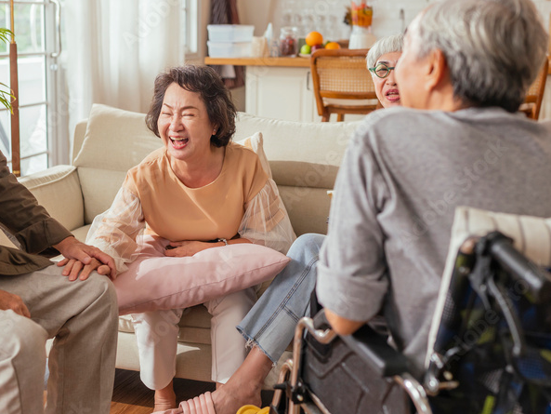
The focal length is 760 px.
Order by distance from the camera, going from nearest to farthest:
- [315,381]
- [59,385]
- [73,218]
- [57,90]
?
1. [315,381]
2. [59,385]
3. [73,218]
4. [57,90]

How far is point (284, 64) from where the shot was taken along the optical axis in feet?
16.3

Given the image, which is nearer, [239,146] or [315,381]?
[315,381]

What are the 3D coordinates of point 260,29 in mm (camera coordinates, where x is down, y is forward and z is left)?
(-1619, 6846, 136)

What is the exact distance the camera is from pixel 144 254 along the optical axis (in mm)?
2159

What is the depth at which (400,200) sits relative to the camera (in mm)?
1113

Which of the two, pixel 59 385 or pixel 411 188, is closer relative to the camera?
pixel 411 188

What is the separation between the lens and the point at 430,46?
3.85 ft

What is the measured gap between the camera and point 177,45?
523cm

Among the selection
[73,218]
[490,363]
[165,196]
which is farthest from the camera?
[73,218]

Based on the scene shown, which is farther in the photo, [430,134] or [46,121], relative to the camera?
[46,121]

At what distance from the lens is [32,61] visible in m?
4.25

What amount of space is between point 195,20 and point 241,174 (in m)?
4.03

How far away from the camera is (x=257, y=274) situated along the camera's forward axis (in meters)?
2.03

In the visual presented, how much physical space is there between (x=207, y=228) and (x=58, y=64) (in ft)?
8.39

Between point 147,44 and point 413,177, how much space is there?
4.17 m

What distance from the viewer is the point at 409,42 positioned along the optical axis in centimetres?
121

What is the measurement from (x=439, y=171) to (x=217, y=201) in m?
1.21

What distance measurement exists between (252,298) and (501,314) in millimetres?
1227

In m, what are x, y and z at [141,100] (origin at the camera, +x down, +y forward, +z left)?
(-0.70, 4.93, 0.88)

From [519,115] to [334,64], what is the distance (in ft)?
10.5

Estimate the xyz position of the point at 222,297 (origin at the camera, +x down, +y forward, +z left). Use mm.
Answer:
(254, 2133, 150)

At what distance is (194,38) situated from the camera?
604cm
